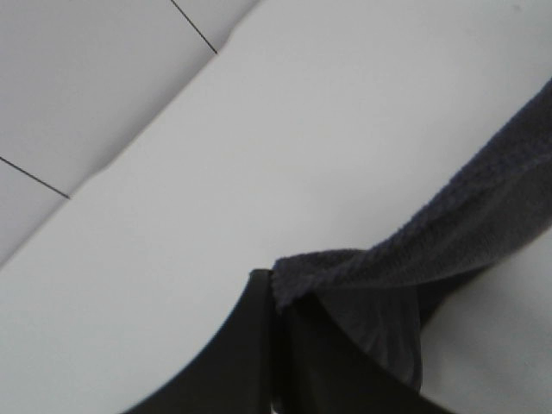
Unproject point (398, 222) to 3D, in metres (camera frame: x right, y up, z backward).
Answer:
(0.116, -0.032, -0.399)

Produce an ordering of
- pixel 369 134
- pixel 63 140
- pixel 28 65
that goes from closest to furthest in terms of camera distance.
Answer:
pixel 369 134
pixel 28 65
pixel 63 140

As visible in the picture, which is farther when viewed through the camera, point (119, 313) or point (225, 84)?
point (225, 84)

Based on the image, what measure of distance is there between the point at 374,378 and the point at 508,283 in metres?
0.30

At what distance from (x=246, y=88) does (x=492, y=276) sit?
0.46 metres

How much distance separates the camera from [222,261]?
1.616ft

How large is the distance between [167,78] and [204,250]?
360mm

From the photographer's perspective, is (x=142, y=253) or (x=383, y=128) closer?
(x=383, y=128)

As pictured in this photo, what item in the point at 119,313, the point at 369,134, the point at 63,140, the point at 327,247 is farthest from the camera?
the point at 63,140

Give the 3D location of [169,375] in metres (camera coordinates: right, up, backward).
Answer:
(-0.109, -0.195, -0.446)

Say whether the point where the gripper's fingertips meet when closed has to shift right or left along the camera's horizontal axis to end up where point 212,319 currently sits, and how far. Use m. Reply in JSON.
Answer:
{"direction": "left", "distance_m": 0.066}

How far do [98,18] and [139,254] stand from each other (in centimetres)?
34.8

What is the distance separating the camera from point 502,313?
0.31 m

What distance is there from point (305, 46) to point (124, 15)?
27.7 centimetres

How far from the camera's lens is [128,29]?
0.66m

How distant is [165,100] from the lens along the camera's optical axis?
75.4cm

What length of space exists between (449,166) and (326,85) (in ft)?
0.73

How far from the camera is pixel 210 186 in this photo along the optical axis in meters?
0.58

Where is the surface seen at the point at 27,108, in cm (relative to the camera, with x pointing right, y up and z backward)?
(-36.0, 11.7, -62.6)

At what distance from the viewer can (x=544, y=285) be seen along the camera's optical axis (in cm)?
30.6

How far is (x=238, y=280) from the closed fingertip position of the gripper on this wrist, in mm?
353

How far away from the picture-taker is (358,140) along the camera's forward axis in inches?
19.02

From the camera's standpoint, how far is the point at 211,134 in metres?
0.65

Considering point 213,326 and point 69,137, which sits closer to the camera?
point 213,326

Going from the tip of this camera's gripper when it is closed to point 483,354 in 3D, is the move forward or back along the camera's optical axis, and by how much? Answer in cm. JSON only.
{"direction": "forward", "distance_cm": 18.2}

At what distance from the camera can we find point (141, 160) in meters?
0.72

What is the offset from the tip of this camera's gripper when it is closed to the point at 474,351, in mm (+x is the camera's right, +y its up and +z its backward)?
(143, -85, -186)
